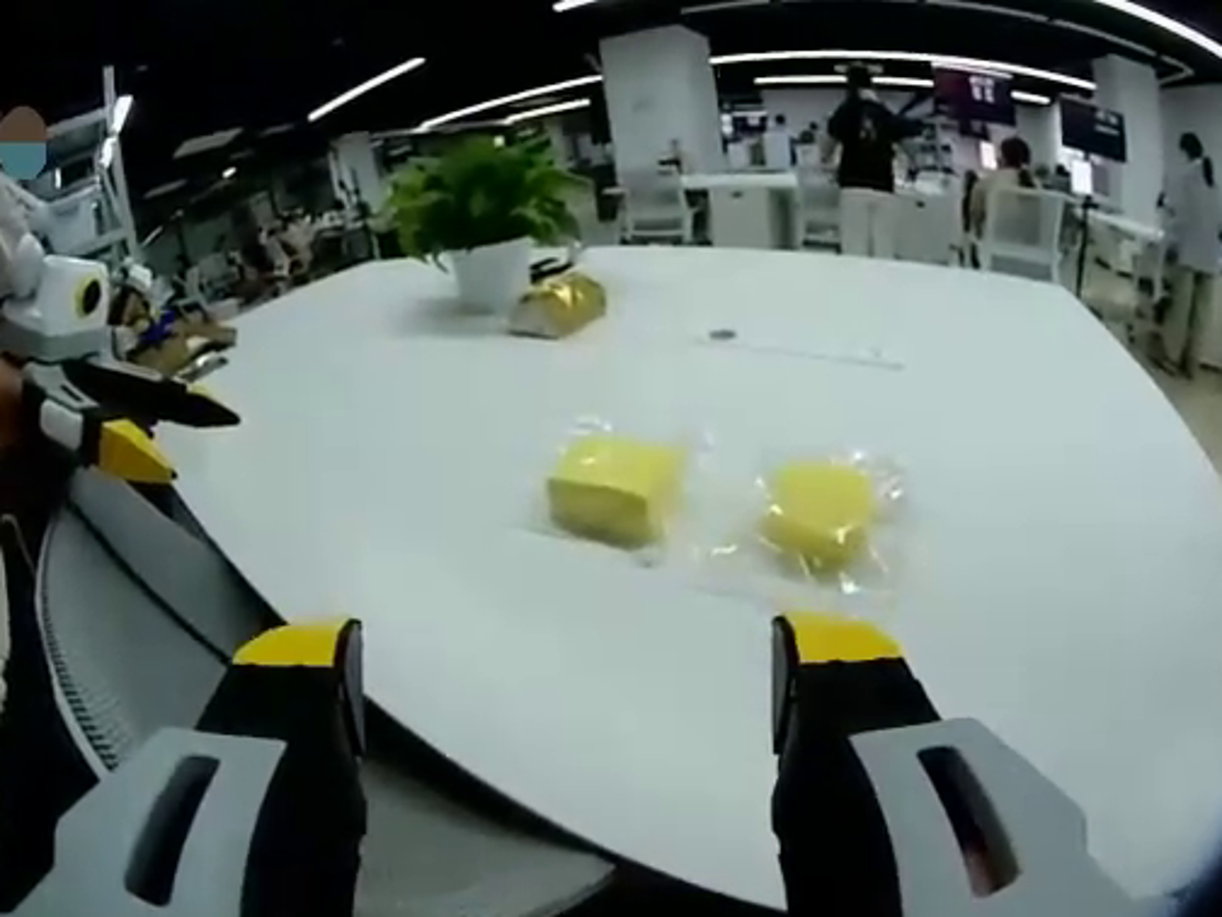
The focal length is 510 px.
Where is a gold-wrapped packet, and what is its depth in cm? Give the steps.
Position in the image: (558, 304)
Edge pixels: (510, 331), (599, 286)
Apparent size = √((599 - 510)² + (331 - 286)²) = 100 px
Actual size ≈ 15.9 cm
Depth = focal length × actual size / apparent size = 510 × 15.9 / 100 = 81.1 cm
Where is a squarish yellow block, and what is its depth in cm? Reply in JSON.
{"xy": [614, 491], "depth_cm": 36.1}
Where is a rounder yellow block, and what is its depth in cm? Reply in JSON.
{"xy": [818, 517], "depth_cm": 29.5}
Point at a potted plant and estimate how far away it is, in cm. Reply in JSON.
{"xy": [474, 202], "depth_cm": 74.7}
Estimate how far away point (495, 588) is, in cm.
33.6
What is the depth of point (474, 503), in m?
0.431
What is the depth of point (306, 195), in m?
4.967
